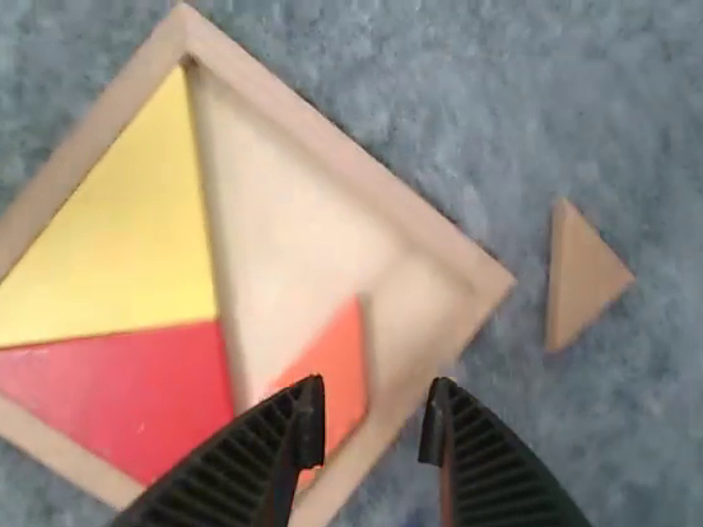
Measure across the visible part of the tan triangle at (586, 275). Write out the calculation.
Real size ≈ 2.5 cm
Edges: (549, 273), (633, 278)
Size in the image = √((633 − 549)² + (278 − 273)²) = 84 px
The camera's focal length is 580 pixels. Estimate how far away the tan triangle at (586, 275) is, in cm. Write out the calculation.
Depth = focal length × real size ÷ size in the image = 580 × 2.5 ÷ 84 = 17.3 cm
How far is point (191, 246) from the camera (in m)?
0.159
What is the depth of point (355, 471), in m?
0.170
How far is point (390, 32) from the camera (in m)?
0.172
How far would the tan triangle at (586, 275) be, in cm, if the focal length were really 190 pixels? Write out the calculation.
Depth = focal length × real size ÷ size in the image = 190 × 2.5 ÷ 84 = 5.7 cm
